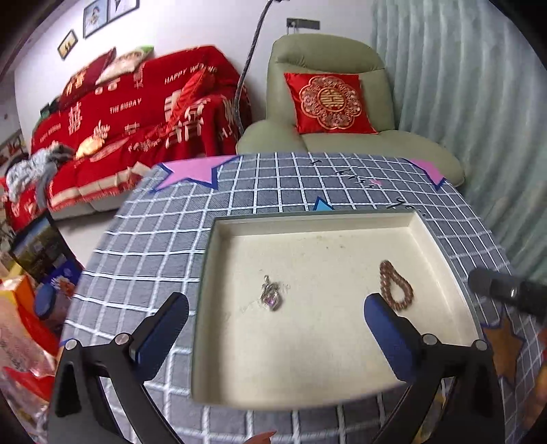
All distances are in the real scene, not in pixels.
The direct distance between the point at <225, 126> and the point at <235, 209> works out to 617 millimetres.
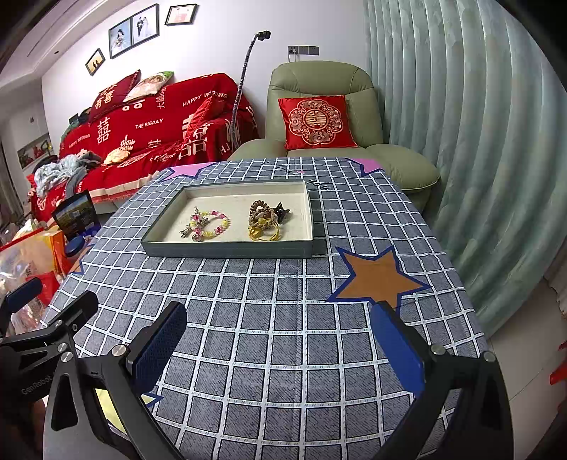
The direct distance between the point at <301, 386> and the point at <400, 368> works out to 159 millimetres.
